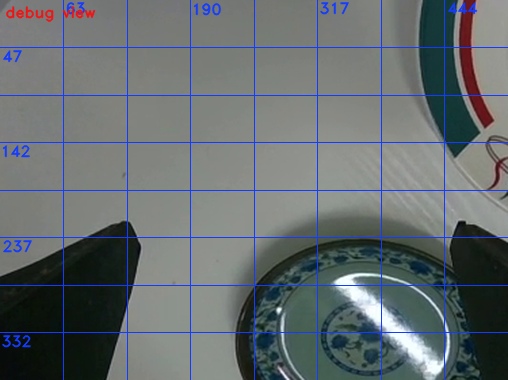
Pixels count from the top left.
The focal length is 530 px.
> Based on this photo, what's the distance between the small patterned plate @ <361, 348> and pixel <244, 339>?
Around 2.7 inches, point to point.
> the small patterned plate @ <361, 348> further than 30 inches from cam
No.
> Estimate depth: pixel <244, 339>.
That's 12.5 inches.
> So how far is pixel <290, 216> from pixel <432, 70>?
Around 4.4 inches, point to point.
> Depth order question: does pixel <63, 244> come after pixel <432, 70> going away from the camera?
Yes.
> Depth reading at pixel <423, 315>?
Maybe 11.6 inches.
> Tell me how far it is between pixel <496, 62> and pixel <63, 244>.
Roughly 10.5 inches in a straight line.
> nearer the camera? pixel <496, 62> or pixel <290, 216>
Looks like pixel <496, 62>.
